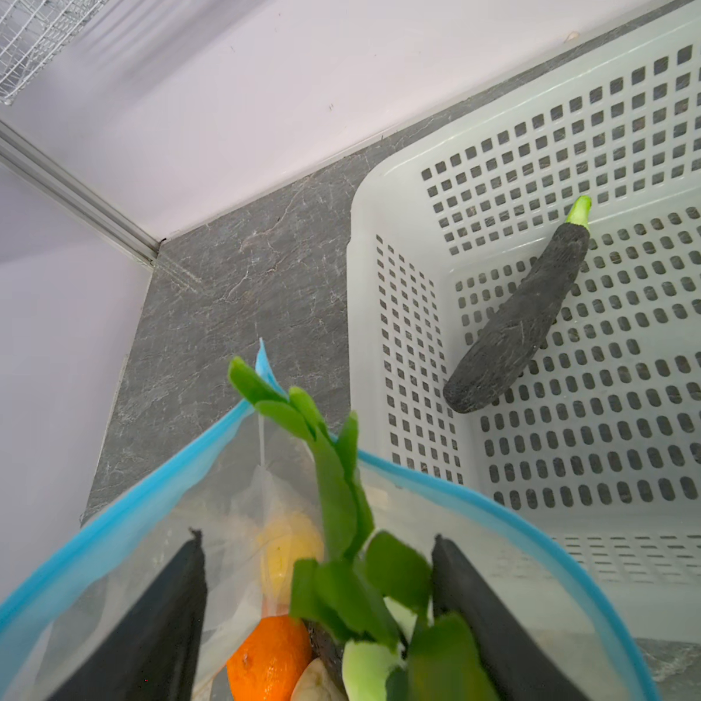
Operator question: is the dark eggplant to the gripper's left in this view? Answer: No.
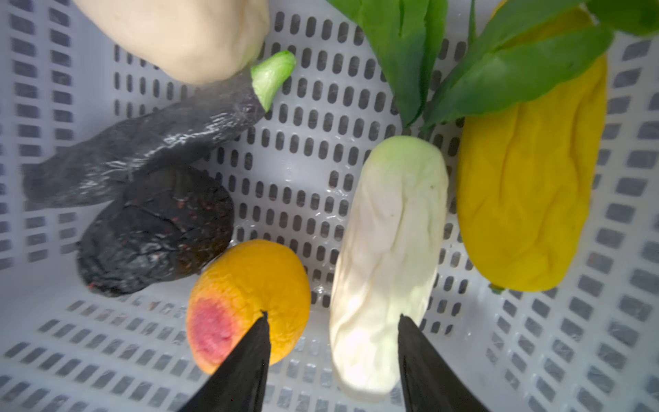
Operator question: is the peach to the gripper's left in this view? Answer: Yes.
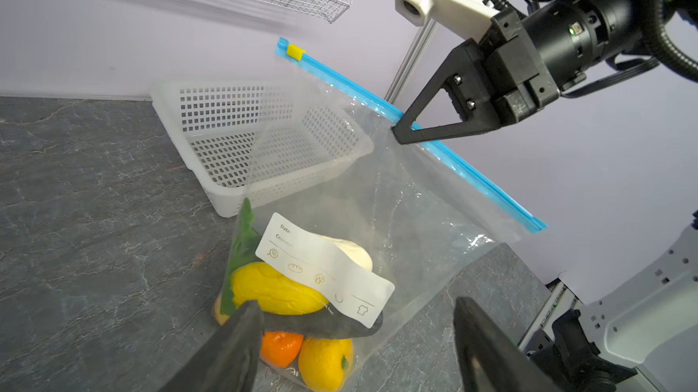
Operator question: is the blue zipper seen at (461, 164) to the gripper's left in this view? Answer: No.
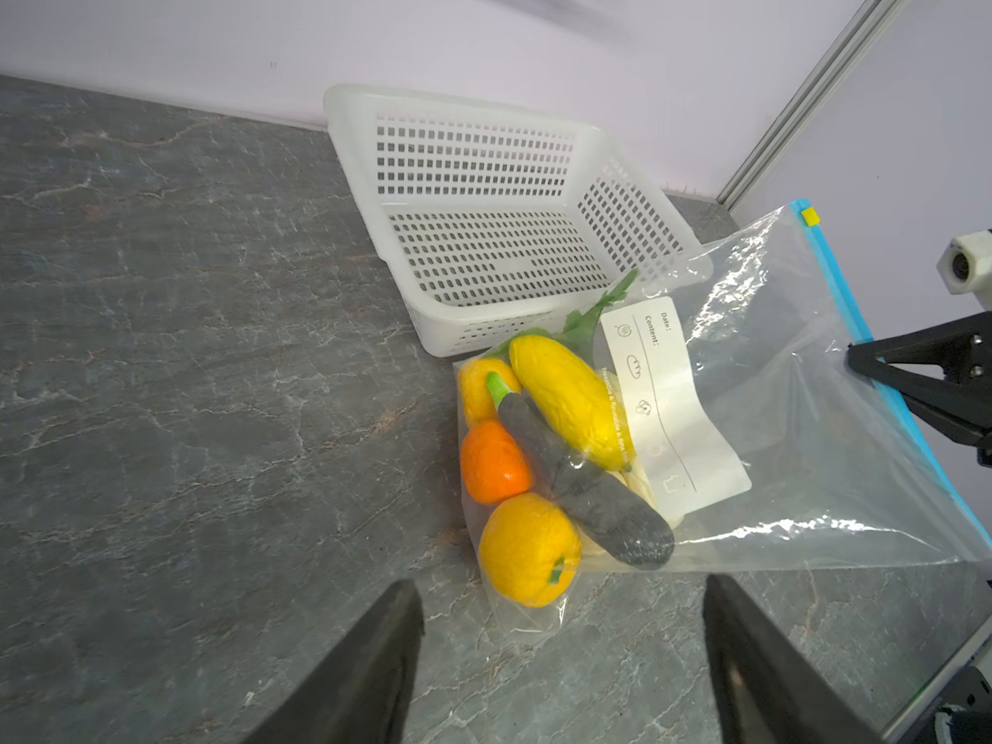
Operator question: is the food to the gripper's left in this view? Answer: No.
